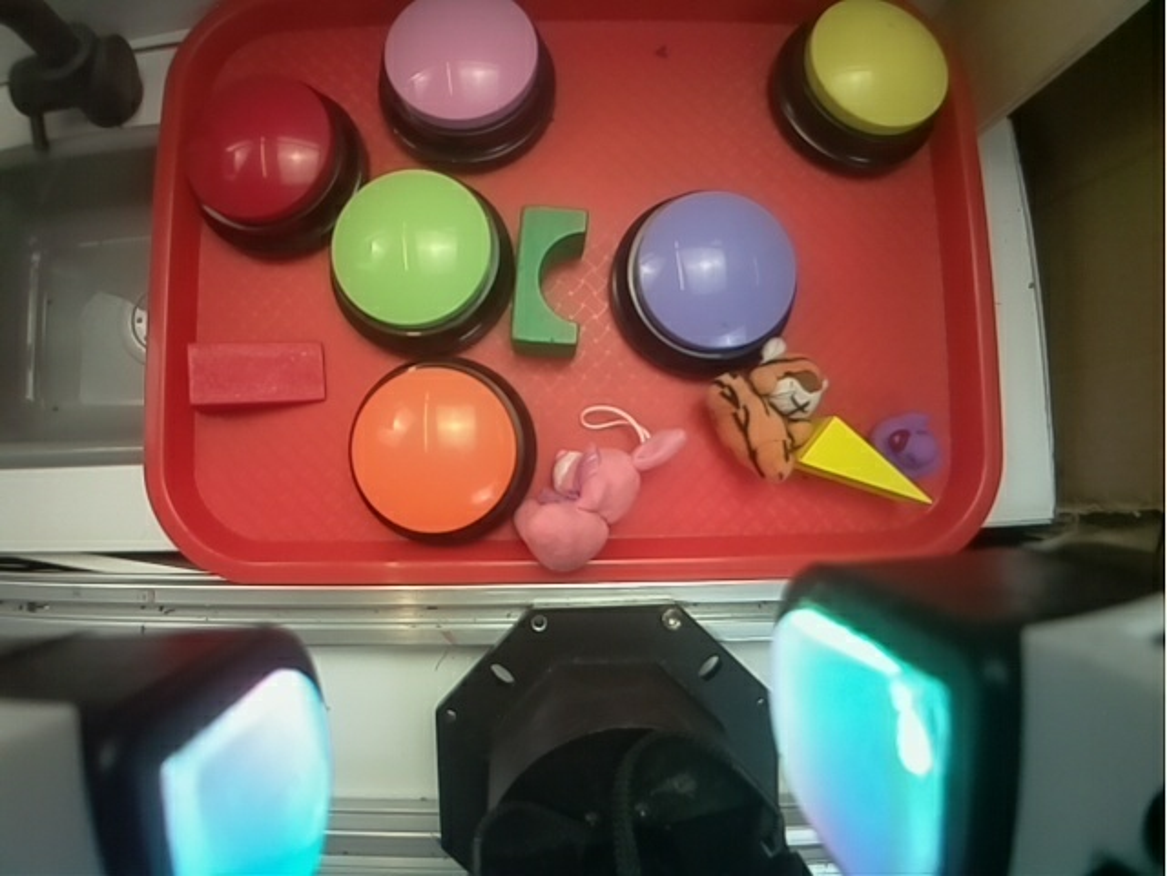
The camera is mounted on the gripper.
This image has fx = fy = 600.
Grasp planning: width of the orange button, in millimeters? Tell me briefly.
Close to 79mm.
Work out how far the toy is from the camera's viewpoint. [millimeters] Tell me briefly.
249mm or so.
